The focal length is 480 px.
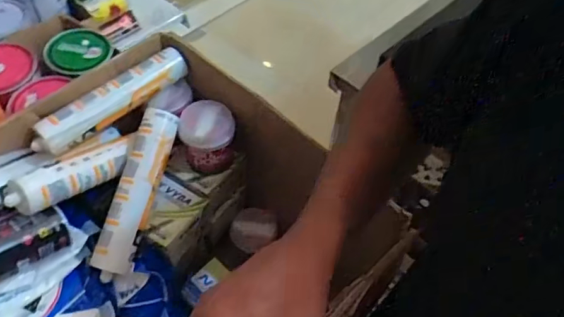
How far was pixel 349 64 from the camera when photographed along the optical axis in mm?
1093

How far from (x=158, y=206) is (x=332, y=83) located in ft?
1.936

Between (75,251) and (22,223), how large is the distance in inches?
3.07

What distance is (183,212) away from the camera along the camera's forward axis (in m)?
0.639

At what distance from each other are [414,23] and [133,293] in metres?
0.880

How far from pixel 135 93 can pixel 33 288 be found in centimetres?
27.0

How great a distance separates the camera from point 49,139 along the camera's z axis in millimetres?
566

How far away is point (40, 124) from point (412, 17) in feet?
2.889

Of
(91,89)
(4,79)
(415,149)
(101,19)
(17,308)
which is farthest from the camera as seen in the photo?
(101,19)

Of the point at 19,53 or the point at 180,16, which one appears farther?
the point at 180,16

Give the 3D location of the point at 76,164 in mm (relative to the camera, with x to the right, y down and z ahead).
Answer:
(-252, 7, 581)

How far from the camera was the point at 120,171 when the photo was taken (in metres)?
0.632

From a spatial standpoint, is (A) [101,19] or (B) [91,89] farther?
(A) [101,19]

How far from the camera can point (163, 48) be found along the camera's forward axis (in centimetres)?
68.4

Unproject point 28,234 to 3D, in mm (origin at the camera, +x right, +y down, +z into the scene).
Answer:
(-288, 86, 539)

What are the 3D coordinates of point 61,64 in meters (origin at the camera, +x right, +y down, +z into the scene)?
(-0.354, -0.150, 0.763)

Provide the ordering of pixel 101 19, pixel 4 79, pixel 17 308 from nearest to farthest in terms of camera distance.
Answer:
pixel 17 308 < pixel 4 79 < pixel 101 19

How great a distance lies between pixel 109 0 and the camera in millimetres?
1452

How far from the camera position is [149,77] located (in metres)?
0.636

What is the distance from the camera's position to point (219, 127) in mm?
635

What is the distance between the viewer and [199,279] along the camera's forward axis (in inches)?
28.15

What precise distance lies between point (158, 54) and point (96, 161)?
17.0cm

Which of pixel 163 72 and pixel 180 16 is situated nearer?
pixel 163 72
